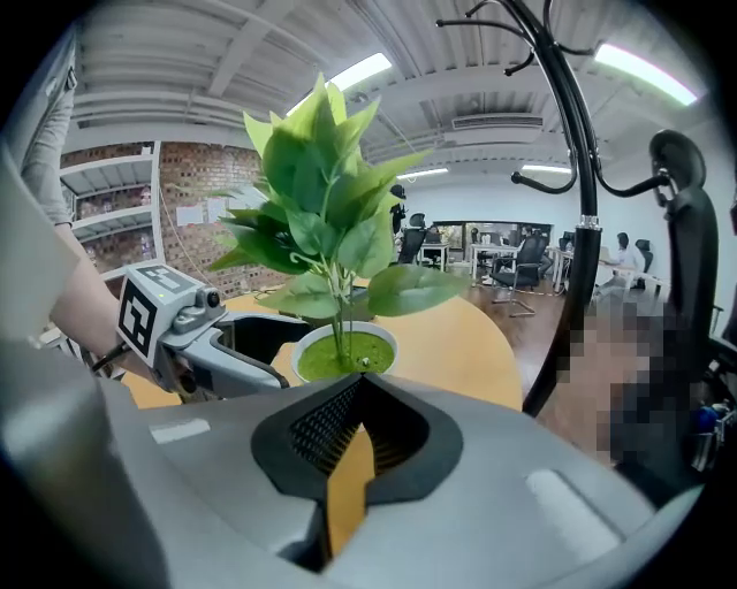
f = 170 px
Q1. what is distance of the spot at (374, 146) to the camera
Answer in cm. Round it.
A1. Maybe 326 centimeters.

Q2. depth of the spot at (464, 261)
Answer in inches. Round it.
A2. 197 inches or so.

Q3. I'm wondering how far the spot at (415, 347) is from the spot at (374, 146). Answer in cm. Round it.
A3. Roughly 440 centimeters.

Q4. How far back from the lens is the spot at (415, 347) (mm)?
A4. Somewhere near 322 millimeters.

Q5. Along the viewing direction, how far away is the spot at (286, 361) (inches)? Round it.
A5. It's 12 inches away.

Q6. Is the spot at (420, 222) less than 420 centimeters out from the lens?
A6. yep

